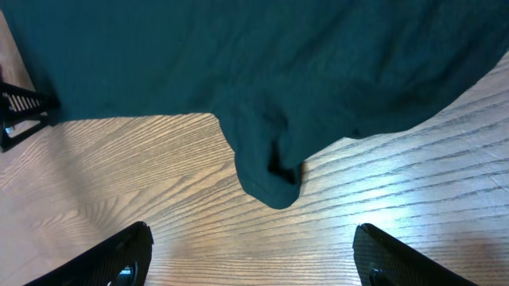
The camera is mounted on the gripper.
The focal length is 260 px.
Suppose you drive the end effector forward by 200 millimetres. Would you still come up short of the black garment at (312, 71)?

No

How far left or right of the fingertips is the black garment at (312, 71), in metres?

Right: 0.044 metres

